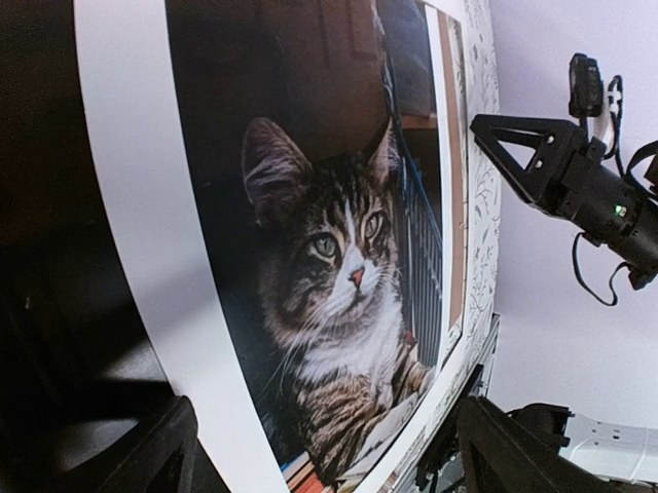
### what is distance of point (141, 371) to the camera
About 8.2 cm

### Distance of point (581, 23) relative to point (357, 54)?
About 41.0 cm

### How far back from point (357, 54) is point (352, 339) along the optical axis?
About 2.4 cm

### does point (502, 458) sit further than 4 cm away from the lens
True or false?
True

